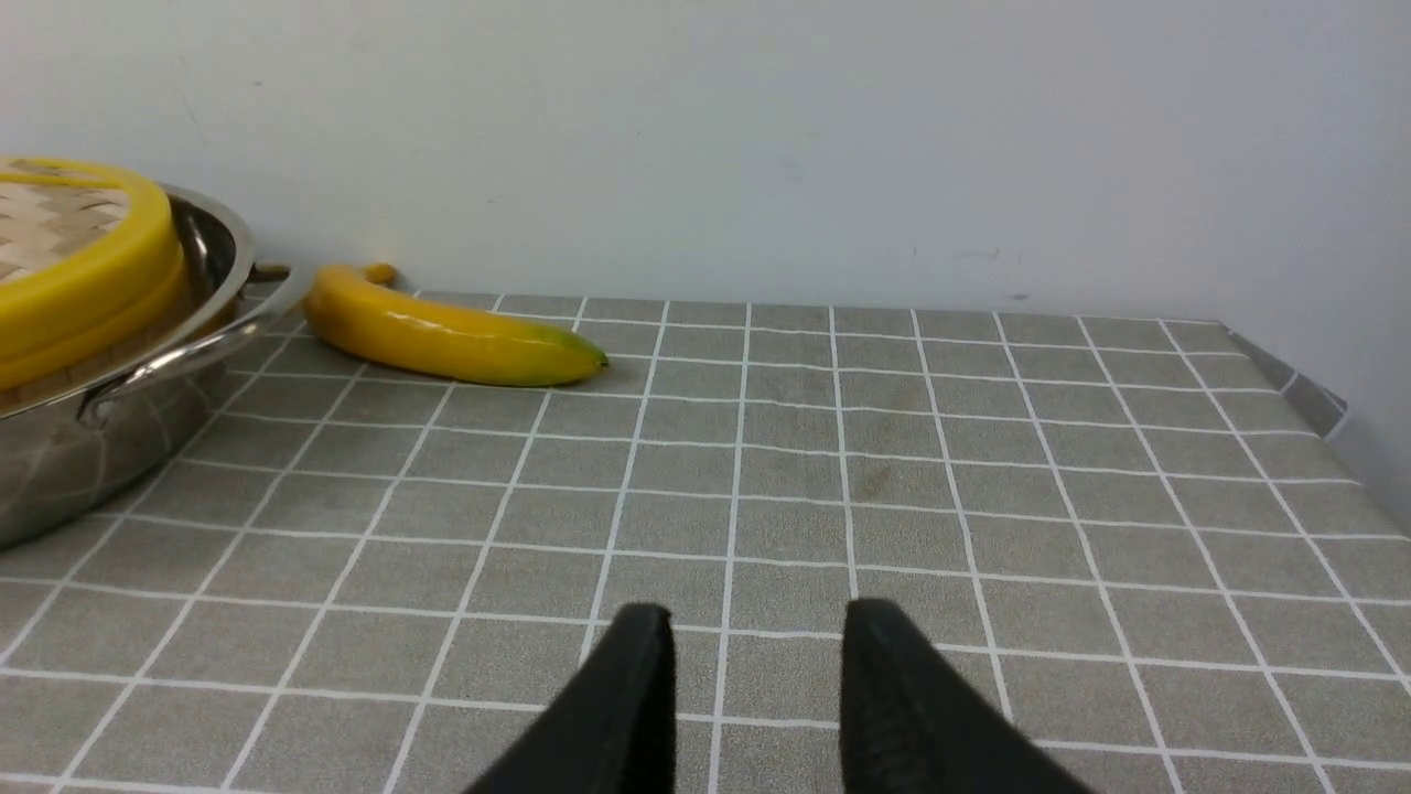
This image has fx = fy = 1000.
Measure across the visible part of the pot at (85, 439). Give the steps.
Physical span ≈ 15.2 cm
Edges: (17, 542), (244, 224)
Span in the image = √((244 - 17)² + (542 - 224)²) = 391 px
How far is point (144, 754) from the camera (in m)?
0.28
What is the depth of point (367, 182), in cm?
52.1
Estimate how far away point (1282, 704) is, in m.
0.30
